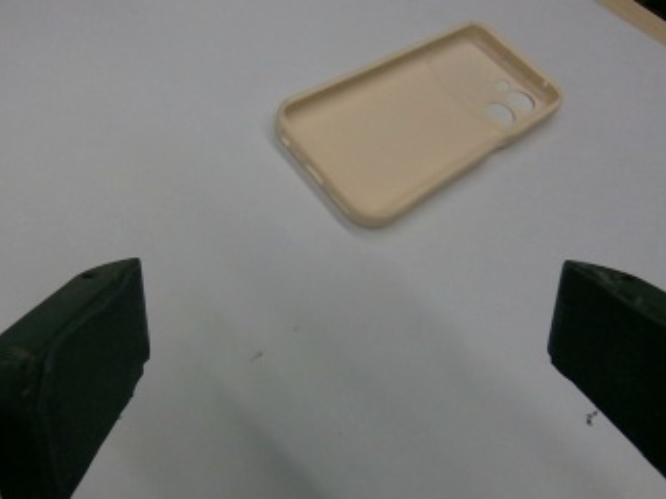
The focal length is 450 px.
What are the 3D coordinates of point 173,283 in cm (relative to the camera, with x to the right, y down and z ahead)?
(-6.4, 1.4, 17.8)

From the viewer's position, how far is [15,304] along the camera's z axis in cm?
16.0

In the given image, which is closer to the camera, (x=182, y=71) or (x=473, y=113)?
(x=182, y=71)

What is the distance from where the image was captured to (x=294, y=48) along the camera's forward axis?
25.7 cm

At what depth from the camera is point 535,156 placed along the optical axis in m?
0.261

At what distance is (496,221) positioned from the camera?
0.761 feet

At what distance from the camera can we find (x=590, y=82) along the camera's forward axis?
0.306 m

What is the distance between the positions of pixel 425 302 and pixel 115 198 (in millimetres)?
141

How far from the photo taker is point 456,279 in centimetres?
21.0

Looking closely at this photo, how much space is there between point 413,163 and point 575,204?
92 mm

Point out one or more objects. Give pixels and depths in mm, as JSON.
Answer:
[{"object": "phone case", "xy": [419, 119], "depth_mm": 253}]

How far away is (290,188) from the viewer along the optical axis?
21.3 cm

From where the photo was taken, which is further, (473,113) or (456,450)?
(473,113)

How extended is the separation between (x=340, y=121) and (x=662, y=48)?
274 millimetres

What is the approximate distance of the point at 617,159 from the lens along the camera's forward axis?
276 mm

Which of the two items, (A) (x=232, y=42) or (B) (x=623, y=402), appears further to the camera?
(A) (x=232, y=42)

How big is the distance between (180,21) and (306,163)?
11.6cm

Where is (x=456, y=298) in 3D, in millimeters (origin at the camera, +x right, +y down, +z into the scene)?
(55, 22, 206)
